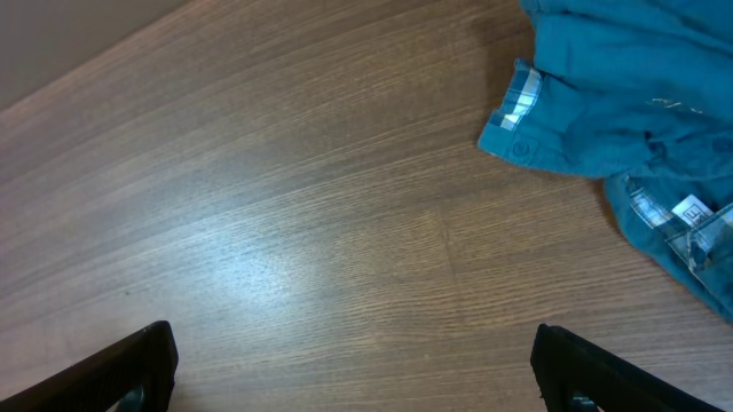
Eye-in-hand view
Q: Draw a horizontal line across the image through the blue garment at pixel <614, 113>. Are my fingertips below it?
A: Yes.
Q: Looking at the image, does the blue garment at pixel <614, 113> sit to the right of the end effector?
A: yes
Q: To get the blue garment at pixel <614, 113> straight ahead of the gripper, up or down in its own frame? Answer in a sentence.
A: To aim directly at the blue garment at pixel <614, 113>, the end effector must shift, in its own frame, up.
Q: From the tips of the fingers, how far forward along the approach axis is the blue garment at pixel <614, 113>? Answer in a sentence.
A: In the pointing direction, the distance still to close between the jaws and the blue garment at pixel <614, 113> is 17.5 centimeters.
